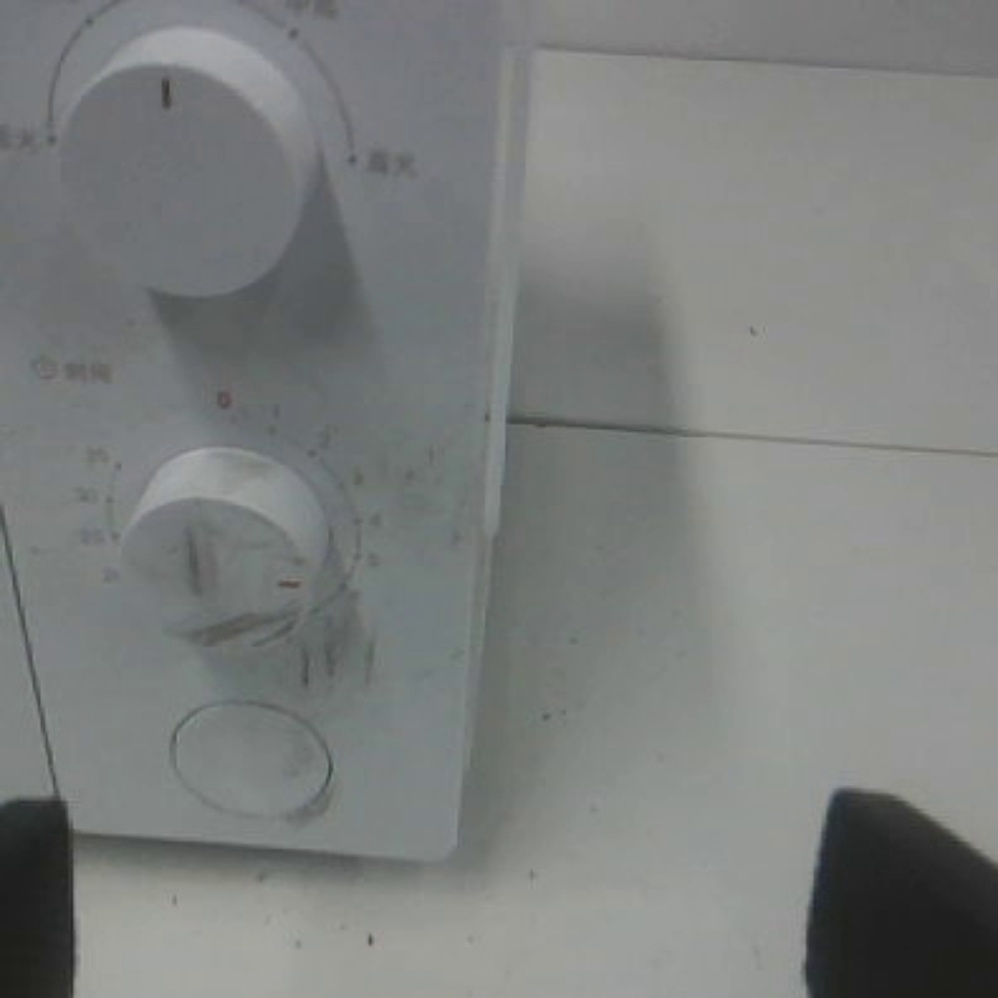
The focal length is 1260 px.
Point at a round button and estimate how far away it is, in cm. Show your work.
Position in the image: (248, 751)
Edges: (169, 746), (331, 773)
Size in pixels = √((331 − 169)² + (773 − 746)²) = 164 px
Real size ≈ 3.7 cm
Distance = focal length × real size ÷ size in pixels = 1260 × 3.7 ÷ 164 = 28.4 cm
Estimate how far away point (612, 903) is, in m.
0.312
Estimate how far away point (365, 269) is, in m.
0.215
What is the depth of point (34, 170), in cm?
20.9
